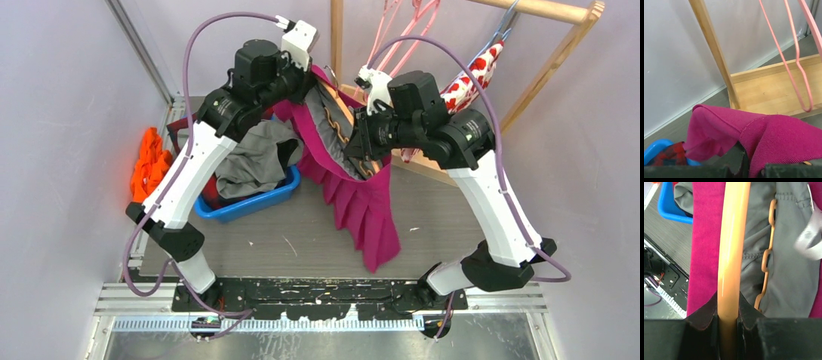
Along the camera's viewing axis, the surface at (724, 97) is 60.8 cm out.
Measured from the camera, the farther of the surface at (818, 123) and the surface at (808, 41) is the surface at (808, 41).
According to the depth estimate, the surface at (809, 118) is 51.5 cm from the camera.
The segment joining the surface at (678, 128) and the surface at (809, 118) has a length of 43.8 cm.
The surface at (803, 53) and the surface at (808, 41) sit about 6.7 cm from each other.
